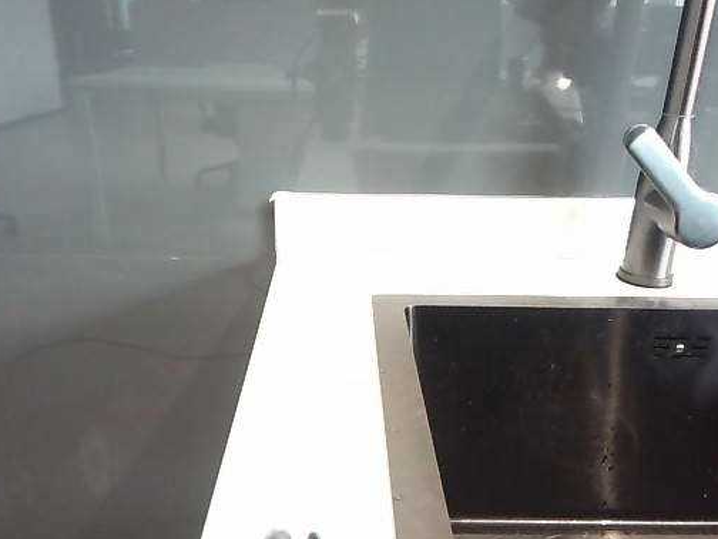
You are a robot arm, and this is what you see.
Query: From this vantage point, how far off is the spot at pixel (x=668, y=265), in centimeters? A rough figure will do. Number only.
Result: 55
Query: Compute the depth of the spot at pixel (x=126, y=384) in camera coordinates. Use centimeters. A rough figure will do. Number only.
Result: 67
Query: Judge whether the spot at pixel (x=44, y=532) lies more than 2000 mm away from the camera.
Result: No
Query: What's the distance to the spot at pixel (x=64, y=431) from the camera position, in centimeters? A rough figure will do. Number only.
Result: 69
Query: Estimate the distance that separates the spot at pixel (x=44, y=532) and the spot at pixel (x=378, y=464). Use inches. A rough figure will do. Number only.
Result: 23
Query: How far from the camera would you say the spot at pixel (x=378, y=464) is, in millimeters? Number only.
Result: 310
